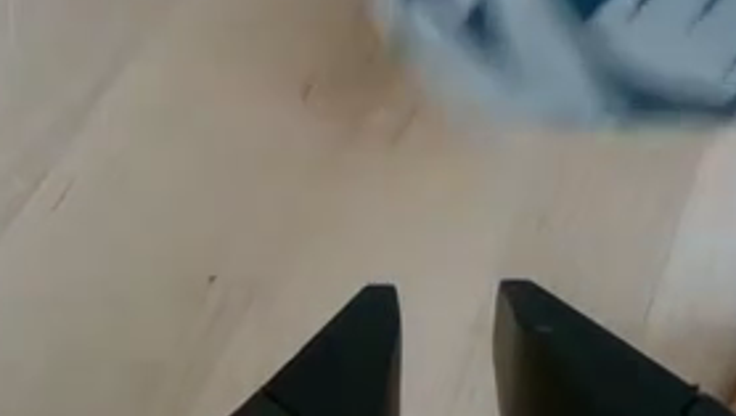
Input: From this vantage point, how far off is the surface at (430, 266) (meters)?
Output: about 0.195 m
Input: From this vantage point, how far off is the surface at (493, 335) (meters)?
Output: about 0.088 m
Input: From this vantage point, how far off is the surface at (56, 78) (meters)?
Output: about 0.161 m
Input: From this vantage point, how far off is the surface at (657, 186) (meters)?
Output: about 0.235 m
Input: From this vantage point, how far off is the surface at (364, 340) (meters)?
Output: about 0.084 m
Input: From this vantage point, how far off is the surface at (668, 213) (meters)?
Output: about 0.234 m
